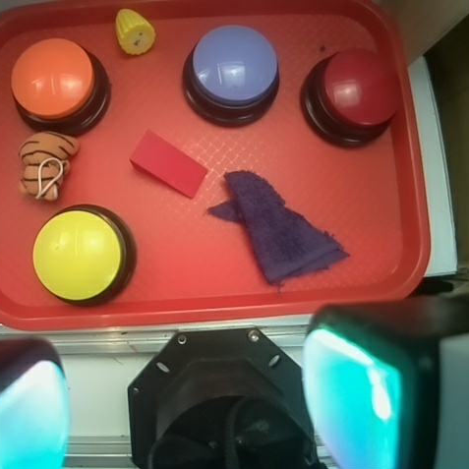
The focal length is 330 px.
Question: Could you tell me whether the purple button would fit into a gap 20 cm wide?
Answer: Yes

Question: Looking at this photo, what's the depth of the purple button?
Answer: 27.1 cm

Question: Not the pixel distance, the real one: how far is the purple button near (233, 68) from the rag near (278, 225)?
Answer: 14.1 cm

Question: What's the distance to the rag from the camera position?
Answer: 28.9 cm

